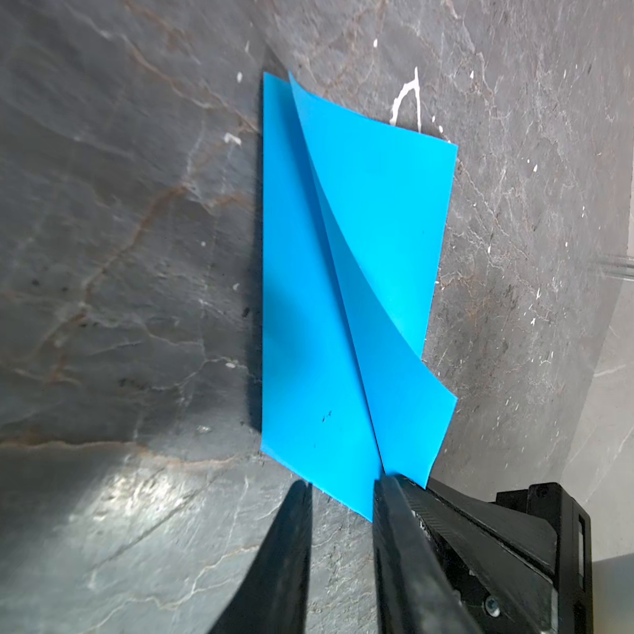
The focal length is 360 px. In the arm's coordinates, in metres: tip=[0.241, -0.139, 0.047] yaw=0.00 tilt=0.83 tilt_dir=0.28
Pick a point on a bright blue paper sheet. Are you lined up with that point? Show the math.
Bright blue paper sheet: at (356, 177)
Where the gripper would land, going straight down: (259, 442)
Offset right in the picture ≈ 0.043 m
Offset up in the picture ≈ 0.080 m
Picture right, in the arm's axes = (cos(yaw), sin(yaw)) = (cos(0.00), sin(0.00)) = (1.000, 0.000)
Picture up, in the arm's axes = (-sin(yaw), cos(yaw)) = (0.000, 1.000)
Move = offset right · picture right + offset up · picture up = 0.043 · (1.000, 0.000) + 0.080 · (0.000, 1.000) = (0.043, 0.080) m
Goal = tip + move = (0.241, -0.139) + (0.043, 0.080) = (0.284, -0.059) m
Distance to move = √(0.043² + 0.080²) = 0.091 m
Lined up (within 0.02 m)? 0.091 ≥ 0.02, so no
